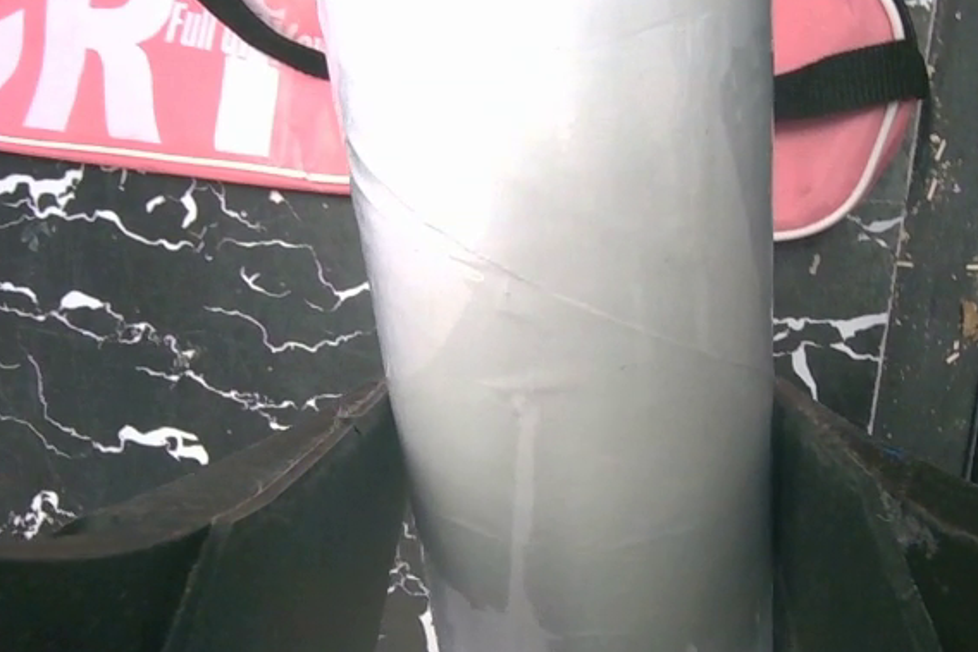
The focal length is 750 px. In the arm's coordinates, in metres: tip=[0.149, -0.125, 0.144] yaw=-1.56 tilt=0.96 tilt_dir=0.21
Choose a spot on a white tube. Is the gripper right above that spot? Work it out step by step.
White tube: pixel (544, 9)
Spot straight below the gripper: (583, 389)
Gap right in the image ≈ 0.017 m (measured parallel to the ground, though from here the point appears left of the landing spot)
Gap up in the image ≈ 0.046 m
Image right, in the arm's axes = (cos(yaw), sin(yaw)) = (cos(-1.56), sin(-1.56)) = (0.011, -1.000)
Image up, in the arm's axes = (-sin(yaw), cos(yaw)) = (1.000, 0.011)
Move = gap right * image right + gap up * image up = 0.017 * (0.011, -1.000) + 0.046 * (1.000, 0.011) = (0.046, -0.016) m
Target = tip + move = (0.149, -0.125) + (0.046, -0.016) = (0.195, -0.141) m
Distance to move = sqrt(0.046^2 + (-0.016)^2) = 0.049 m
Lined up (within 0.02 m)? 0.049 >= 0.02, so no
